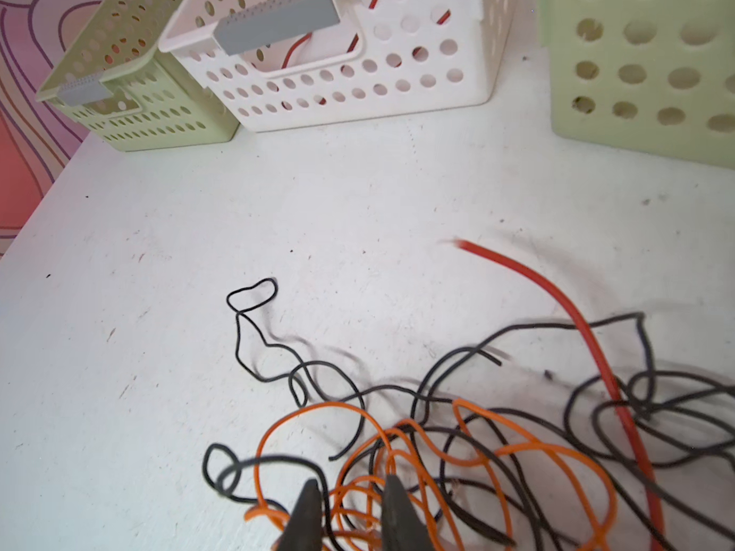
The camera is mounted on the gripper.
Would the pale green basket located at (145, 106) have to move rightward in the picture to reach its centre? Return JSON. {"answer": "yes"}
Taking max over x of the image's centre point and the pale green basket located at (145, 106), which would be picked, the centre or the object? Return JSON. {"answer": "the centre"}
